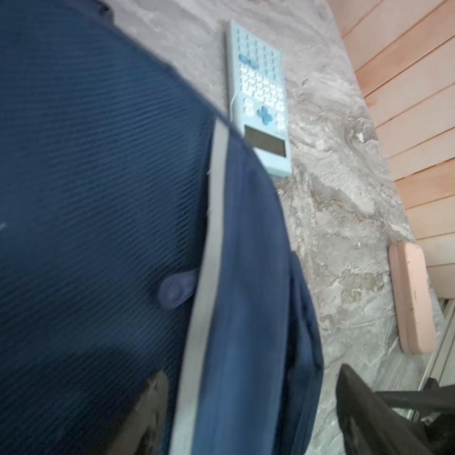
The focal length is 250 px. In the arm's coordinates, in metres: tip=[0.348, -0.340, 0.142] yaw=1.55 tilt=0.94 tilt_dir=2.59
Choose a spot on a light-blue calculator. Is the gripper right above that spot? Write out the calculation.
Light-blue calculator: at (258, 101)
Where the gripper would land: (214, 369)
Error right in the image ≈ 0.085 m
Error up in the image ≈ 0.241 m
Image right, in the arm's axes = (cos(yaw), sin(yaw)) = (cos(1.55), sin(1.55)) = (0.021, 1.000)
Image up, in the arm's axes = (-sin(yaw), cos(yaw)) = (-1.000, 0.021)
Move = error right · image right + error up · image up = 0.085 · (0.021, 1.000) + 0.241 · (-1.000, 0.021) = (-0.239, 0.090) m
New position = tip + move = (0.348, -0.340) + (-0.239, 0.090) = (0.109, -0.250) m
Distance to move = √((-0.239)² + 0.090²) = 0.255 m
Lined up (within 0.02 m)? 0.255 ≥ 0.02, so no
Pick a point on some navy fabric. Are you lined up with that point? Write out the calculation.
Navy fabric: at (54, 133)
Where the gripper would land: (214, 369)
Error right in the image ≈ -0.072 m
Error up in the image ≈ 0.080 m
Image right, in the arm's axes = (cos(yaw), sin(yaw)) = (cos(1.55), sin(1.55)) = (0.021, 1.000)
Image up, in the arm's axes = (-sin(yaw), cos(yaw)) = (-1.000, 0.021)
Move = error right · image right + error up · image up = -0.072 · (0.021, 1.000) + 0.080 · (-1.000, 0.021) = (-0.082, -0.070) m
New position = tip + move = (0.348, -0.340) + (-0.082, -0.070) = (0.266, -0.410) m
Distance to move = √((-0.082)² + (-0.070)²) = 0.108 m
Lined up (within 0.02 m)? 0.108 ≥ 0.02, so no
